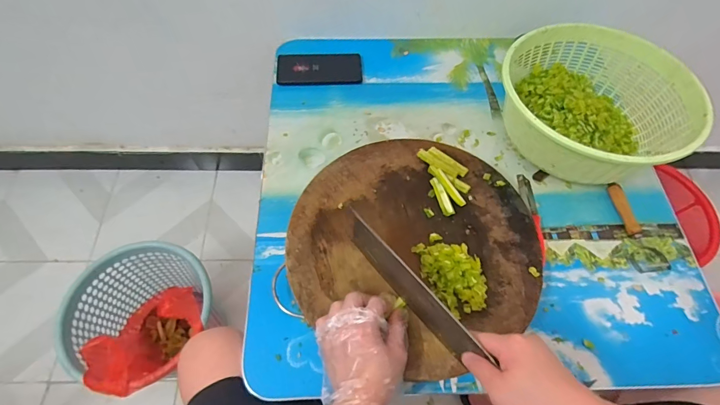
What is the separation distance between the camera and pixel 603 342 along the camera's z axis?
52.3 cm

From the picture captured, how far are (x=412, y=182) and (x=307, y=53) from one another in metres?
0.358

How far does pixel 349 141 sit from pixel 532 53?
0.348 meters

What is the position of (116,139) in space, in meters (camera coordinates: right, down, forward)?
(-0.680, -0.175, 1.084)

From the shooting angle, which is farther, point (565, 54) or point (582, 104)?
point (565, 54)

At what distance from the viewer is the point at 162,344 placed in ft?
2.988

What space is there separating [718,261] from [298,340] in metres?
1.169

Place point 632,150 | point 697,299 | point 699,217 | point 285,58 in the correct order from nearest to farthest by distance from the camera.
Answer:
point 697,299
point 632,150
point 285,58
point 699,217

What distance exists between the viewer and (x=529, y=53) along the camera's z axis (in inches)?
26.10

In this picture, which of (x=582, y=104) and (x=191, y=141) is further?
(x=191, y=141)

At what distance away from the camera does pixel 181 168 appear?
3.856ft

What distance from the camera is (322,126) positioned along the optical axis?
2.240ft

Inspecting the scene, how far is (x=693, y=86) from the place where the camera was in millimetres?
580

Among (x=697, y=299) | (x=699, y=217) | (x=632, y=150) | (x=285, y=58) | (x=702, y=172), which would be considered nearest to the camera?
(x=697, y=299)

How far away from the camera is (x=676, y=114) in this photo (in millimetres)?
602

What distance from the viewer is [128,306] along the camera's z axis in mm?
873

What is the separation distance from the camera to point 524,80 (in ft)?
2.257

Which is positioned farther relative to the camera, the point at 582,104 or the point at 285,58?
the point at 285,58

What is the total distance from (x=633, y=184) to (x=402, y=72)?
17.43 inches

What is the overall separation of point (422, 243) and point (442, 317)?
139 millimetres

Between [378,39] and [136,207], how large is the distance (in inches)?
33.10

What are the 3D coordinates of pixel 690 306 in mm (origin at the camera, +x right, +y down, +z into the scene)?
(463, 146, 544)

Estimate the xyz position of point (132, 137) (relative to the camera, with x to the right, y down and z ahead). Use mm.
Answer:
(-637, -183, 1089)
